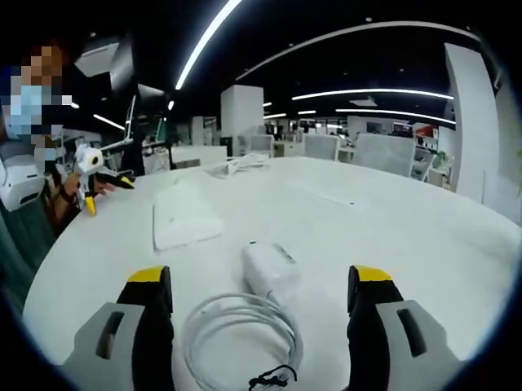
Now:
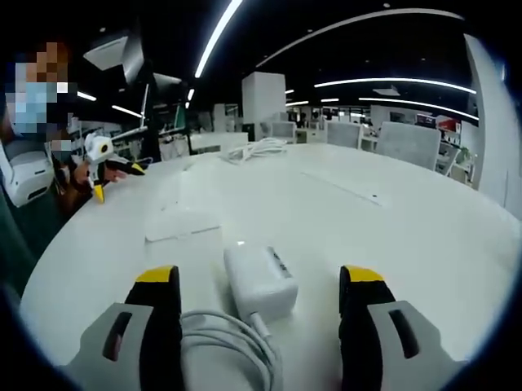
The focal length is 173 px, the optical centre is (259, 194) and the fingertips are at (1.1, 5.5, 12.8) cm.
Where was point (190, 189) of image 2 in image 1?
[184, 201]
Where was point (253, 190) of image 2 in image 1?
[244, 202]
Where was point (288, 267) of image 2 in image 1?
[292, 257]
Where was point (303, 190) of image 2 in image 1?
[290, 201]
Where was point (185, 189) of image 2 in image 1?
[179, 202]
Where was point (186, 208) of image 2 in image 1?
[183, 219]
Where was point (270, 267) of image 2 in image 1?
[278, 258]
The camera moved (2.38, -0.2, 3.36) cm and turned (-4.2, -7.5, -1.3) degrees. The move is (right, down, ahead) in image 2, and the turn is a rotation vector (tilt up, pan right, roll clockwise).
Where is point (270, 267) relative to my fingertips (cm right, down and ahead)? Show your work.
In image 1: (278, 258)
Lens distortion: small
Without the rotation = (278, 258) rotated by (4.2, 7.5, 1.3) degrees = (299, 246)
Disparity in x = 299 - 270 = 29 px
Pixels from centre = 299 - 259 = 40 px
Depth = (focal length * move right - pixels from centre * move ahead) / disparity = (173 * 2.38 - 40 * 3.36) / 29 = (411.74 - 134.4) / 29 = 277.34 / 29 = 9.6 cm
Right of the camera ≈ 0.6 cm
Down from the camera ≈ 4.3 cm
Offset = (right, down, depth) - fingertips = (0.6, 4.3, 9.6) - (1.1, 5.5, 12.8) = (-0.5, -1.2, -3.2) cm
Is that point where the fingertips would close? maybe
